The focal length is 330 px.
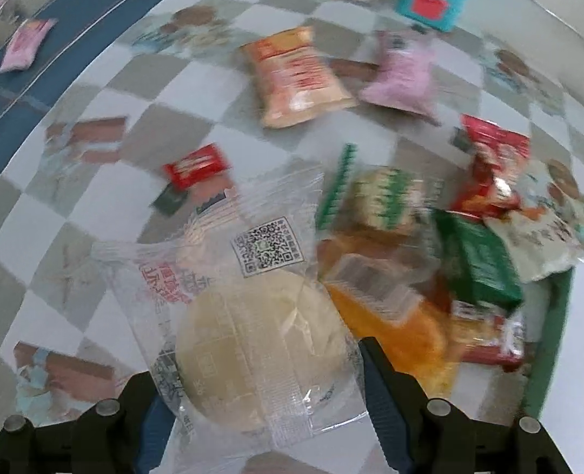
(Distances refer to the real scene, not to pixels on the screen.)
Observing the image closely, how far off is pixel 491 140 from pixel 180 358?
241 millimetres

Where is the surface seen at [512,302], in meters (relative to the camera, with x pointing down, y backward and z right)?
(0.035, -0.156, 0.126)

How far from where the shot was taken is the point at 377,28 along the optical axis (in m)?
0.304

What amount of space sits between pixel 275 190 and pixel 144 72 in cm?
24.5

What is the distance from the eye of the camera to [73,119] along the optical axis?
0.795 ft

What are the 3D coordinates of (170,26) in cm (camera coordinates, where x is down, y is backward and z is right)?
(-23.2, -29.1, -12.6)

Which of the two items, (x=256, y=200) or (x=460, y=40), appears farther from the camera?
(x=460, y=40)

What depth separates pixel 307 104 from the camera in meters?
0.225

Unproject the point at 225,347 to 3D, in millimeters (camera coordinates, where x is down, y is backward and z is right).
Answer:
(31, -89, -19)

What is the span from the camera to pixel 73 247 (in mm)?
201

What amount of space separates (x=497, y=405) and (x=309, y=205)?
202 millimetres

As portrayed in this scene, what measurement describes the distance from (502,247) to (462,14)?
0.353 meters

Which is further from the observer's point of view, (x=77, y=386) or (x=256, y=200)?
(x=77, y=386)

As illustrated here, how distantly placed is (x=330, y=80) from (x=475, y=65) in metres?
0.212

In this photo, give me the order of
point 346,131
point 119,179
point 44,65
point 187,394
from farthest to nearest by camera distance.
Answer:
point 44,65, point 346,131, point 119,179, point 187,394

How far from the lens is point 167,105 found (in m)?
0.248

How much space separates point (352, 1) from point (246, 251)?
1.235 ft

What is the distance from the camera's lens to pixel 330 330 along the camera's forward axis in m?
0.099

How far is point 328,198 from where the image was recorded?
0.703 feet

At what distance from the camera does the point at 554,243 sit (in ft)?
0.606

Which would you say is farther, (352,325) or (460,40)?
(460,40)

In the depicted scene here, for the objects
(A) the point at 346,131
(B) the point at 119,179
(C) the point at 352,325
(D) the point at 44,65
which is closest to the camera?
(C) the point at 352,325

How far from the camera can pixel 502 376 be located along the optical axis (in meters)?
0.186
